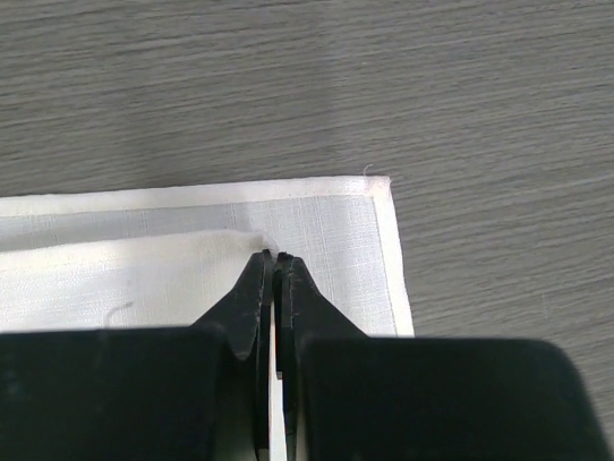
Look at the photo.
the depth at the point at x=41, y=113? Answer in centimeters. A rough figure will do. 18 cm.
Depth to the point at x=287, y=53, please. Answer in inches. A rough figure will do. 8 in.
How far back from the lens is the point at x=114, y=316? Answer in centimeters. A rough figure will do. 18 cm.
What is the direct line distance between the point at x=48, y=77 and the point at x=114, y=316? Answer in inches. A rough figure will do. 4 in.
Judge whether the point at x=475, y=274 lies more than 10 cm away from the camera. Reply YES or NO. YES.
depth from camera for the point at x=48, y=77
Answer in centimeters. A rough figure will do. 18 cm.
